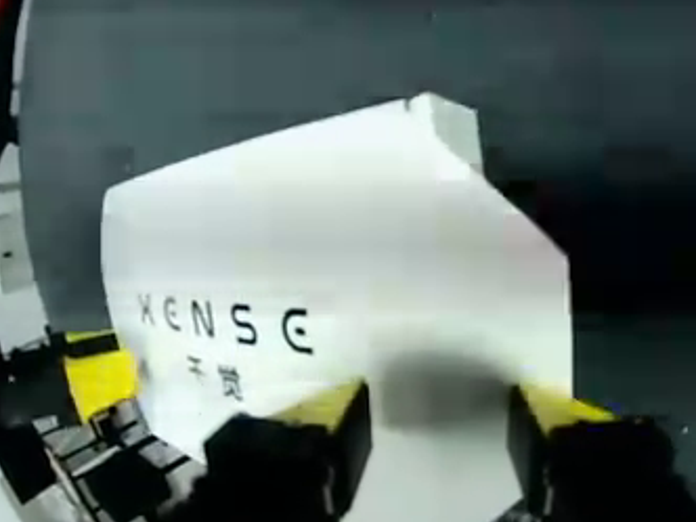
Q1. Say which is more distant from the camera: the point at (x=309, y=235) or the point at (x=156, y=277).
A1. The point at (x=156, y=277).

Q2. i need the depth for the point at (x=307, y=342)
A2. About 0.140 metres.

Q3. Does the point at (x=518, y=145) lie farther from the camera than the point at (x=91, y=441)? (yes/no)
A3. No.

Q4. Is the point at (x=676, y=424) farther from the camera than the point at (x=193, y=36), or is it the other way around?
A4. The point at (x=193, y=36).

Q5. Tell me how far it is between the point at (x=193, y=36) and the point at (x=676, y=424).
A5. About 0.296 metres.

